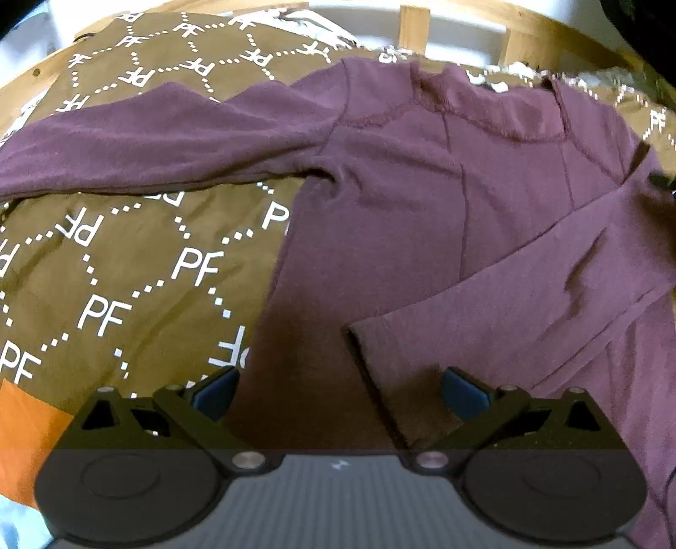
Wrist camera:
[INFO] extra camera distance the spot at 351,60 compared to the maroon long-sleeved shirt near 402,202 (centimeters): 5.9
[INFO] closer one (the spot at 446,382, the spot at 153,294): spot at 446,382
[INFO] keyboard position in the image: no keyboard visible
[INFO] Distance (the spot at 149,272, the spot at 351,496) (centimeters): 19.1
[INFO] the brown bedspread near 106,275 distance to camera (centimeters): 16.6
